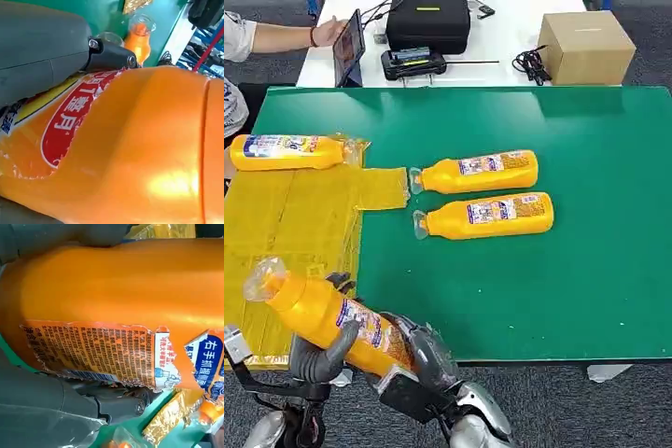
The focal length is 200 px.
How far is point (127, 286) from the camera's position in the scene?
0.286ft

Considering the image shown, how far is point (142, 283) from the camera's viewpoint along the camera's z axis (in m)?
0.085

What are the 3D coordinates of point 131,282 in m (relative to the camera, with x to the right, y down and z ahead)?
(0.009, -0.023, 0.087)

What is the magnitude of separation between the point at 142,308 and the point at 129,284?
0.012 m

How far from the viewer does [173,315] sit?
8.1 cm

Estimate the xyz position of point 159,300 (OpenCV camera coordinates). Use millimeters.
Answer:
(20, -15, 82)

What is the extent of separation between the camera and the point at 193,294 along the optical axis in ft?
0.258

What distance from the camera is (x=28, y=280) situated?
99 millimetres

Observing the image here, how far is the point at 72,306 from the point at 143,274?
1.38 inches

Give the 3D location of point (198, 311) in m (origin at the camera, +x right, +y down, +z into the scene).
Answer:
(0.034, -0.010, 0.078)

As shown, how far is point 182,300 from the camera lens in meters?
0.080

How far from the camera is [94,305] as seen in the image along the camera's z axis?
0.091 metres

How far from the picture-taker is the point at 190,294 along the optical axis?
79mm

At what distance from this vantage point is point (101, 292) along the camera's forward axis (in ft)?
0.298

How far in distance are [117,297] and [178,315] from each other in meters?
0.027
